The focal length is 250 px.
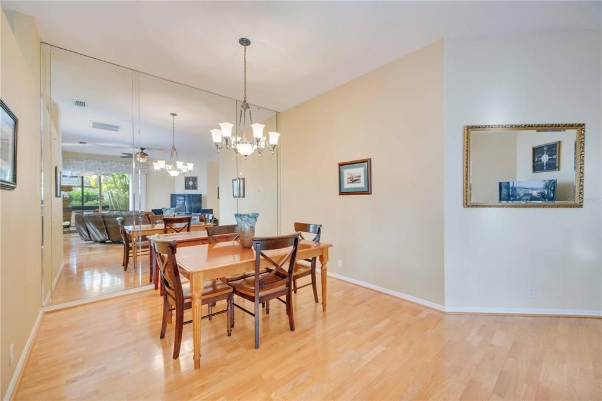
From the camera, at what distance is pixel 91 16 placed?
7.67 feet

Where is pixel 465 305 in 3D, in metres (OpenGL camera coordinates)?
(1.78, -1.13, -2.69)

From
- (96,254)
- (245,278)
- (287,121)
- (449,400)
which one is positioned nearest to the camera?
(449,400)

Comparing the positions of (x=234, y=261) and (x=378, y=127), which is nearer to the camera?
(x=234, y=261)

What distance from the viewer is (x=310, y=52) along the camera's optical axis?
114 inches

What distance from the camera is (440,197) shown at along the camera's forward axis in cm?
274

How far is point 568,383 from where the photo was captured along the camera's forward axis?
166cm

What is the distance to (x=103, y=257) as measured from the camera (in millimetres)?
3908

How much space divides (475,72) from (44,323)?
16.7 feet

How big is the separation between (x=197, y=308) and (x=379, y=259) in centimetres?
233

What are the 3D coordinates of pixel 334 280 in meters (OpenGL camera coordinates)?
(0.51, -1.22, -3.80)

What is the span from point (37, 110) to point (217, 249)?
2249 millimetres

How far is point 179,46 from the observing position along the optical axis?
2.75 metres

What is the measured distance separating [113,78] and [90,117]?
2.86 feet

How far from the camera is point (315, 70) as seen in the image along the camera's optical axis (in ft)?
10.8

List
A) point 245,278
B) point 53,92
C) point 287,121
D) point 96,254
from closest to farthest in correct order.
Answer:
point 245,278, point 53,92, point 96,254, point 287,121

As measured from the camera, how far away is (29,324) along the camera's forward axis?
2049 mm

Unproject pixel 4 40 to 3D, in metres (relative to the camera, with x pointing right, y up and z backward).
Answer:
(-1.83, 0.99, -1.54)

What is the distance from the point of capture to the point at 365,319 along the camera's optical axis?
8.32ft

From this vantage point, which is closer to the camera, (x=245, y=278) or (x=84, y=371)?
(x=84, y=371)

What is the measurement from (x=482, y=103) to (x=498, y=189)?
940mm

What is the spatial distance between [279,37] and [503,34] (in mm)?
2357

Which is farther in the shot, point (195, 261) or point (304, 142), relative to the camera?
point (304, 142)
